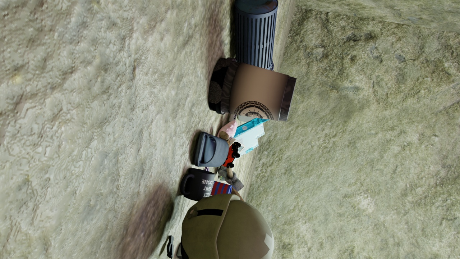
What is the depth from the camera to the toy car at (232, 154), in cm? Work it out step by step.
Edge pixels: (238, 141), (227, 168)
True span parallel to the image plane ≈ 9.2 cm
Apparent span = √((238 - 227)² + (168 - 141)²) = 29 px
Focal length ≈ 330 px
Depth = focal length · true span / apparent span = 330 · 9.2 / 29 = 104.7 cm
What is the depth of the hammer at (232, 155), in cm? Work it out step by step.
Edge pixels: (225, 132), (230, 184)
True span parallel to the image plane ≈ 18.8 cm
Apparent span = √((230 - 225)² + (184 - 132)²) = 52 px
Depth = focal length · true span / apparent span = 330 · 18.8 / 52 = 119.3 cm
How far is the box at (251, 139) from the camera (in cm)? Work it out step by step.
Edge pixels: (268, 119), (241, 154)
True span parallel to the image plane ≈ 17.9 cm
Apparent span = √((268 - 241)² + (154 - 119)²) = 44 px
Depth = focal length · true span / apparent span = 330 · 17.9 / 44 = 134.2 cm
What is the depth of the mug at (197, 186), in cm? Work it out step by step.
Edge pixels: (201, 169), (192, 200)
True span parallel to the image plane ≈ 8.6 cm
Apparent span = √((201 - 192)² + (200 - 169)²) = 32 px
Depth = focal length · true span / apparent span = 330 · 8.6 / 32 = 88.7 cm
